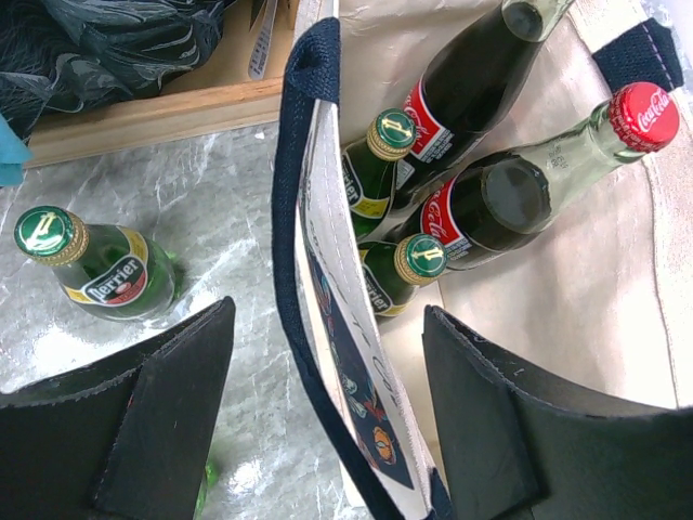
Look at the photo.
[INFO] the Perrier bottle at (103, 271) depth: 0.242 m
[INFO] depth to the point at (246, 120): 0.414 m
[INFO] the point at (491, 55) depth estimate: 0.228 m
